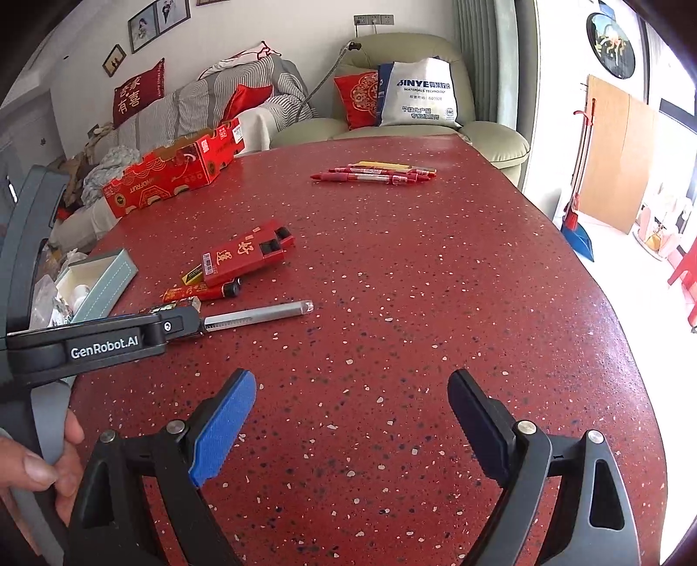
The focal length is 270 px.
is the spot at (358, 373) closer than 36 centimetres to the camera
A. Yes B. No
A. Yes
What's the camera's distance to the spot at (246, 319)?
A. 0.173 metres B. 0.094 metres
A. 0.173 metres
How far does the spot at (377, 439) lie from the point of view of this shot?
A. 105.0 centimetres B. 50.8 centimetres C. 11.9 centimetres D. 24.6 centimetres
C. 11.9 centimetres
